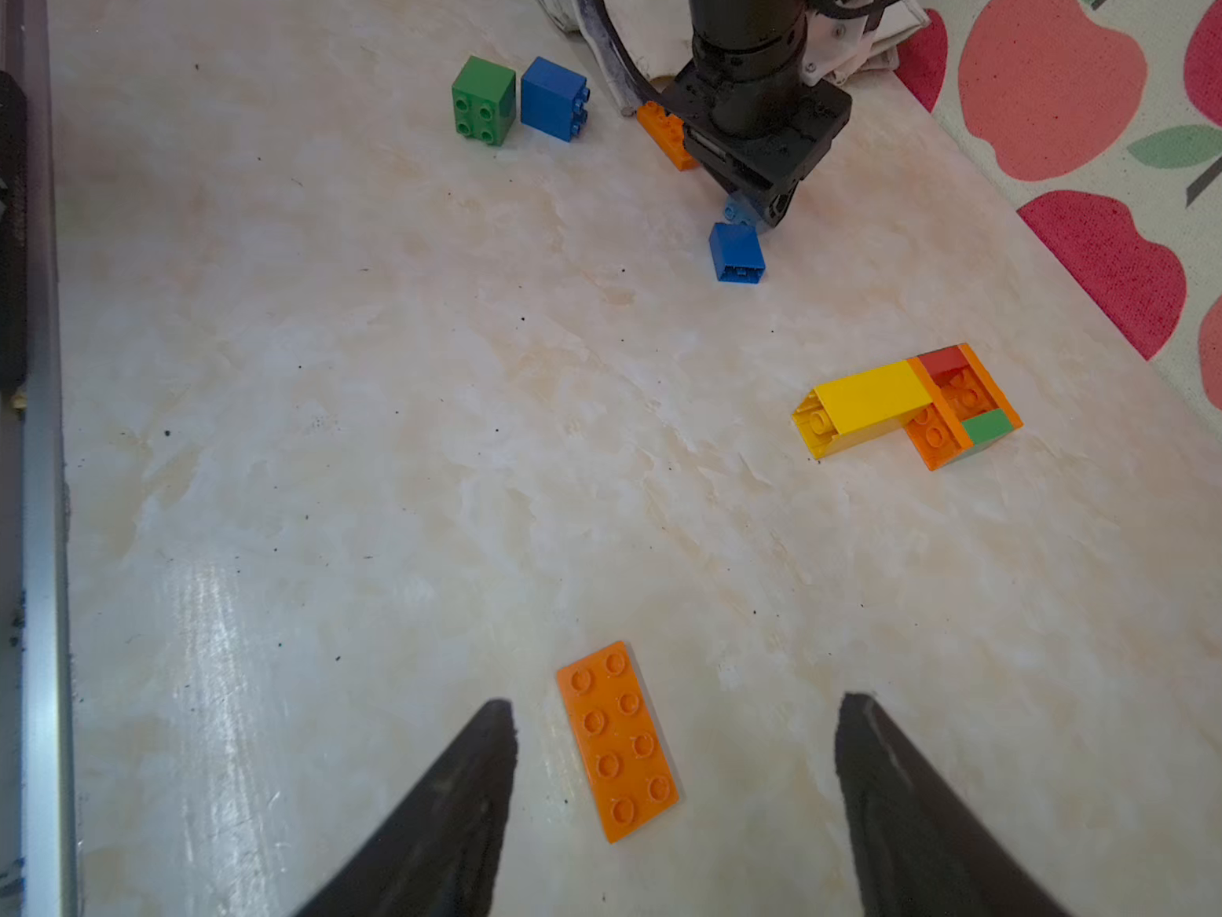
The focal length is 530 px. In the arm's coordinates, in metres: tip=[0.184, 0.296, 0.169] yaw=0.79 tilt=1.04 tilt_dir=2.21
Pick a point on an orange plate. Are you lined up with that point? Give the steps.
Orange plate: pixel (618, 741)
Spot straight below the gripper: (580, 759)
Offset right in the image ≈ 0.015 m
Offset up in the image ≈ 0.006 m
Image right, in the arm's axes = (cos(yaw), sin(yaw)) = (cos(0.79), sin(0.79)) = (0.704, 0.710)
Image up, in the arm's axes = (-sin(yaw), cos(yaw)) = (-0.710, 0.704)
Move = offset right · image right + offset up · image up = 0.015 · (0.704, 0.710) + 0.006 · (-0.710, 0.704) = (0.006, 0.015) m
Goal = tip + move = (0.184, 0.296) + (0.006, 0.015) = (0.190, 0.311) m
Distance to move = √(0.006² + 0.015²) = 0.016 m
Lined up (within 0.02 m)? 0.016 < 0.02, so yes
